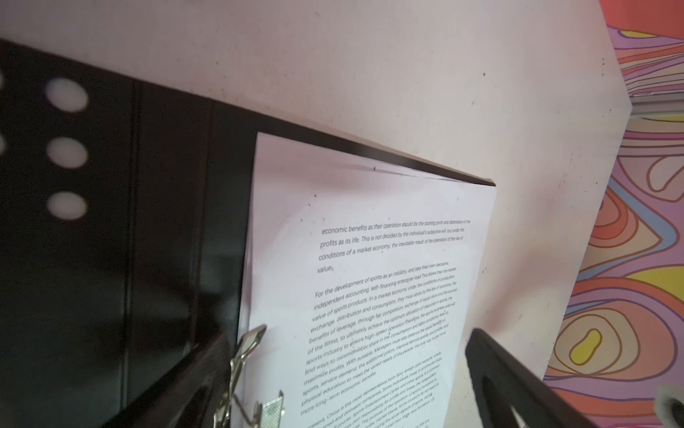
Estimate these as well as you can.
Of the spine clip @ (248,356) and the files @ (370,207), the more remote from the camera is the files.
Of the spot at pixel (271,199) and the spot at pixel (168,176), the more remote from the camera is the spot at pixel (271,199).
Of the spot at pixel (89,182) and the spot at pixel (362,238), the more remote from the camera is the spot at pixel (362,238).
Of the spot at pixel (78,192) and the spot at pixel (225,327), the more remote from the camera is the spot at pixel (225,327).
